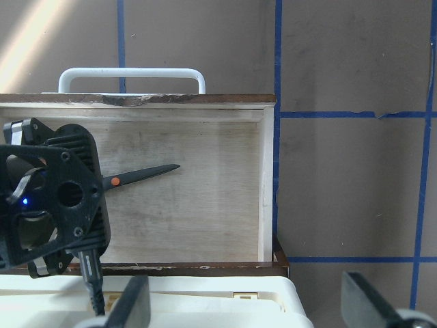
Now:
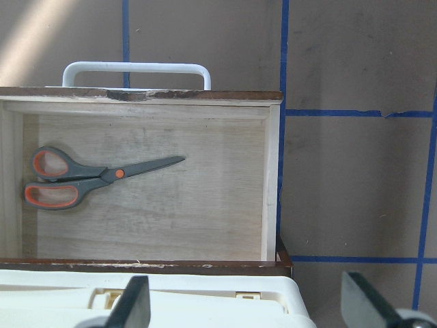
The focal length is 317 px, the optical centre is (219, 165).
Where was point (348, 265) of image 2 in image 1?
[345, 265]
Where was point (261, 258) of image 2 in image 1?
[258, 259]
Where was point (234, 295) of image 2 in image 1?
[231, 295]
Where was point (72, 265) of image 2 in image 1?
[70, 269]
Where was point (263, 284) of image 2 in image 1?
[260, 284]
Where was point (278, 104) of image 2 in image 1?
[272, 106]
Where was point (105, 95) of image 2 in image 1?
[101, 100]
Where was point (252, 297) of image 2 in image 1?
[250, 297]
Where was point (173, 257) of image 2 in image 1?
[171, 259]
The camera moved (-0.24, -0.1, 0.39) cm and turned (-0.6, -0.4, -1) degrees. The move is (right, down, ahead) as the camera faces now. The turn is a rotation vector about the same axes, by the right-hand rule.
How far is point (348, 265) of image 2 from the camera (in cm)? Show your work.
In image 1: (345, 265)
Lens distortion: small
With the camera's turn undone = (345, 265) rotated by (0.6, 0.4, 1) degrees = (345, 264)
Disparity in x = 345 - 348 = -3 px, too small to triangulate
Depth: about 51.6 cm
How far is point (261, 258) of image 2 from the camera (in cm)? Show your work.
In image 1: (258, 259)
Lens distortion: small
With the camera's turn undone = (258, 259) rotated by (0.6, 0.4, 1) degrees = (259, 256)
Disparity in x = 259 - 261 = -2 px, too small to triangulate
Depth: about 37.5 cm
